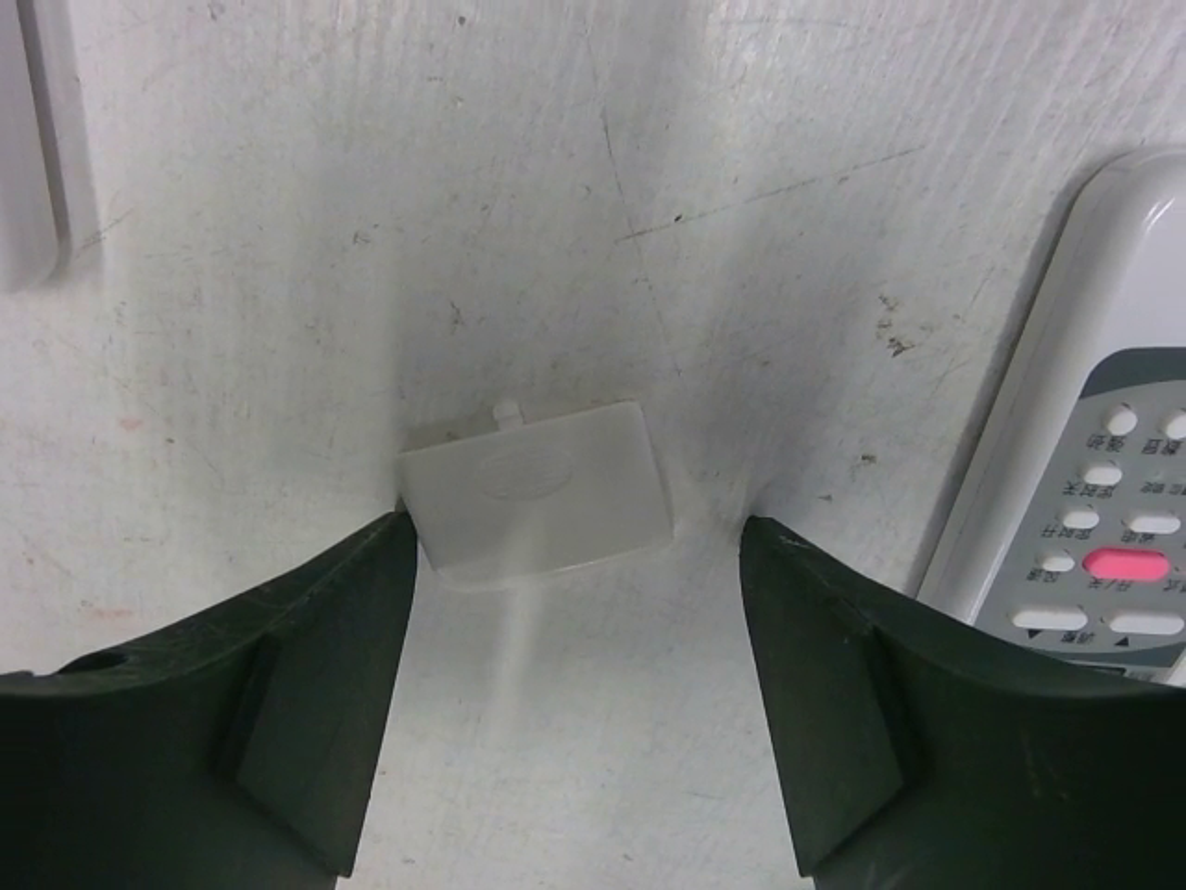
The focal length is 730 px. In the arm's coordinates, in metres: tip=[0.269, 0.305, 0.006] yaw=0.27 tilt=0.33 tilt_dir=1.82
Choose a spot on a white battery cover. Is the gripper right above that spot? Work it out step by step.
White battery cover: pixel (542, 492)
Going straight down, the gripper lands at: (574, 532)
Error right in the picture ≈ -0.006 m
Error up in the picture ≈ 0.010 m
Picture right, in the arm's axes = (cos(yaw), sin(yaw)) = (cos(0.27), sin(0.27)) = (0.964, 0.267)
Picture up, in the arm's axes = (-sin(yaw), cos(yaw)) = (-0.267, 0.964)
Move = error right × picture right + error up × picture up = -0.006 × (0.964, 0.267) + 0.010 × (-0.267, 0.964) = (-0.008, 0.008) m
New position = tip + move = (0.269, 0.305) + (-0.008, 0.008) = (0.261, 0.313) m
Distance to move = √((-0.008)² + 0.008²) = 0.011 m
Lined up (within 0.02 m)? 0.011 < 0.02, so yes
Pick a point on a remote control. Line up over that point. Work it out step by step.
Remote control: pixel (1094, 520)
Going straight down, the gripper lands at: (574, 532)
Error right in the picture ≈ 0.090 m
Error up in the picture ≈ 0.018 m
Picture right, in the arm's axes = (cos(yaw), sin(yaw)) = (cos(0.27), sin(0.27)) = (0.964, 0.267)
Picture up, in the arm's axes = (-sin(yaw), cos(yaw)) = (-0.267, 0.964)
Move = error right × picture right + error up × picture up = 0.090 × (0.964, 0.267) + 0.018 × (-0.267, 0.964) = (0.082, 0.041) m
New position = tip + move = (0.269, 0.305) + (0.082, 0.041) = (0.351, 0.346) m
Distance to move = √(0.082² + 0.041²) = 0.092 m
Lined up to begin with (within 0.02 m)? 0.092 ≥ 0.02, so no
